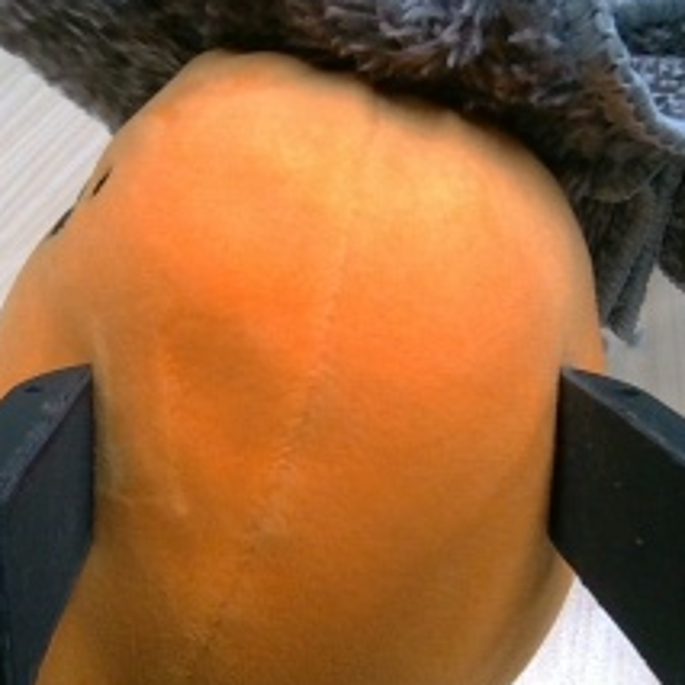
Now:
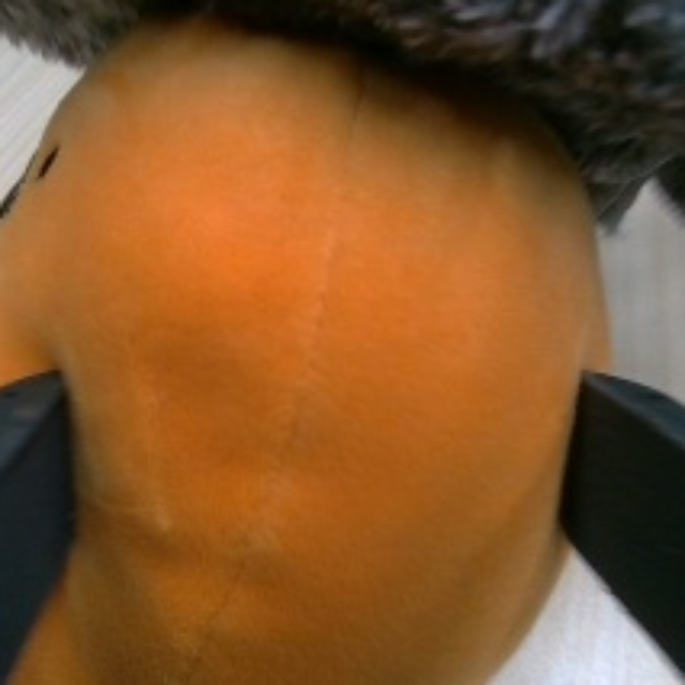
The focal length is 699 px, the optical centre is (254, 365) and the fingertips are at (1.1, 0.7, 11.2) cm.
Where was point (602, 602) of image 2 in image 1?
[594, 633]
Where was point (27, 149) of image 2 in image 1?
[47, 169]
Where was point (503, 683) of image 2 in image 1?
out of view
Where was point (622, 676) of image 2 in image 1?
out of view
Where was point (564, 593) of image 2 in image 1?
[562, 622]
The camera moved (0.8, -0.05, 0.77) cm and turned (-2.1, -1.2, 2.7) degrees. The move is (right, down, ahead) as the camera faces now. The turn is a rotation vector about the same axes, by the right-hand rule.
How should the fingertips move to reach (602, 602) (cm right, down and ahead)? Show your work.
Match in image 1: (594, 633)
Lens distortion: small
Corrected for the turn = (594, 633) rotated by (2.1, 1.2, -2.7) degrees = (619, 590)
Disparity in x = 619 − 602 = 17 px
Pixels from centre = 619 − 254 = 365 px
Depth = (focal length × move right − pixels from centre × move ahead) ÷ disparity = (699 × 0.8 − 365 × 0.77) ÷ 17 = (559.2 − 281.05) ÷ 17 = 278.15 ÷ 17 = 16.4 cm
Right of the camera = (x − centre x) × depth ÷ focal length = (602 − 254) × 16.4 ÷ 699 = 8.2 cm
Down from the camera = (y − centre y) × depth ÷ focal length = (602 − 365) × 16.4 ÷ 699 = 5.6 cm
From the fingertips = (right, down, depth) − fingertips = (8.2, 5.6, 16.4) − (1.1, 0.7, 11.2) = (7.1, 4.9, 5.2) cm
Would closing now pinch that exact spot? no
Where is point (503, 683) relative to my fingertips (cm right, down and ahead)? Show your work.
Match in image 1: out of view, so can't triangulate
Depth ≈ 15.2 cm
Right of the camera = (x − centre x) × depth ÷ focal length = (503 − 254) × 15.2 ÷ 699 = 5.4 cm
Down from the camera = (y − centre y) × depth ÷ focal length = (683 − 365) × 15.2 ÷ 699 = 6.9 cm
From the fingertips = (right, down, depth) − fingertips = (5.4, 6.9, 15.2) − (1.1, 0.7, 11.2) = (4.3, 6.2, 4.0) cm
Would closing now pinch that exact spot? no
